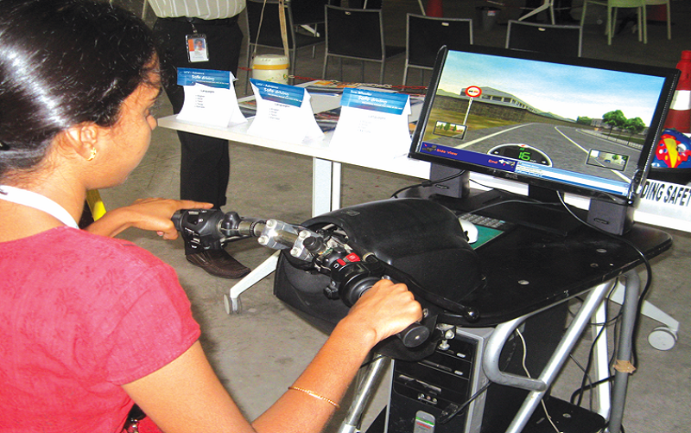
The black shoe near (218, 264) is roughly 0.3 feet across.
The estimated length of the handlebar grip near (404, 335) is 0.5 feet.
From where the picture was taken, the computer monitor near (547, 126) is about 6.2 feet away.
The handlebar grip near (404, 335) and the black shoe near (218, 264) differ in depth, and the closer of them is the handlebar grip.
